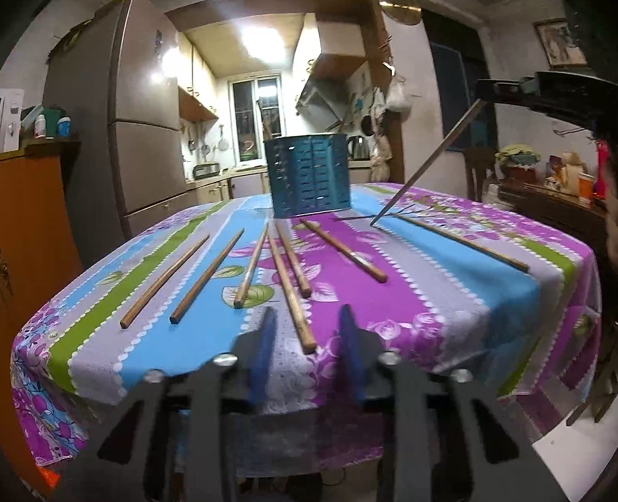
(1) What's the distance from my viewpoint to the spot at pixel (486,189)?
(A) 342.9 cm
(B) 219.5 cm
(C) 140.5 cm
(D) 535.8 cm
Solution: C
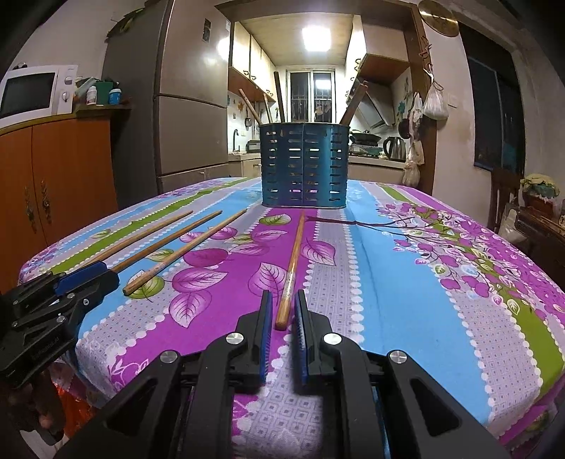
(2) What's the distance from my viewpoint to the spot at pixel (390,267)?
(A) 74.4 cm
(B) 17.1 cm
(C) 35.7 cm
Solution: B
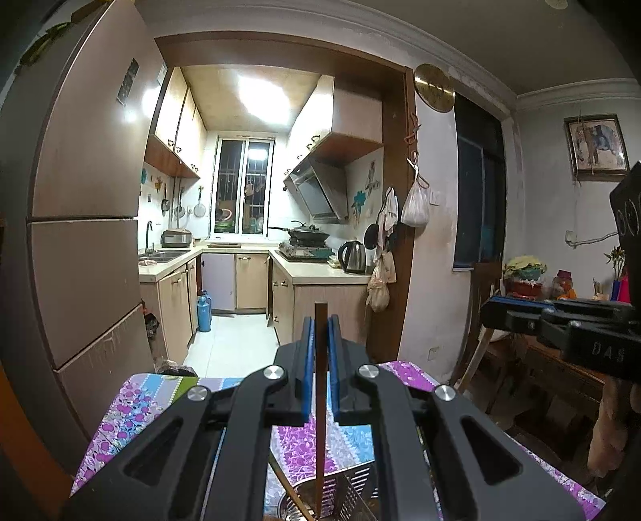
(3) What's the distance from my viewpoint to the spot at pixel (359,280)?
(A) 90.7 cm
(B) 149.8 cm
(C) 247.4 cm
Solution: B
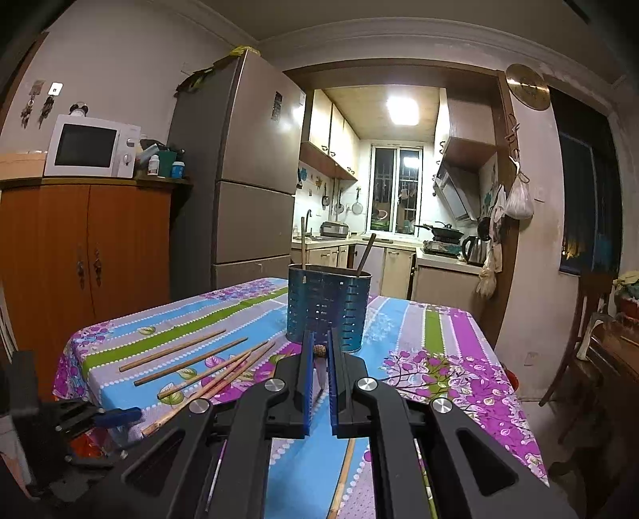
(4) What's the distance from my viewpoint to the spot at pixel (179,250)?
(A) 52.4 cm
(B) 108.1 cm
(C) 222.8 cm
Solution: B
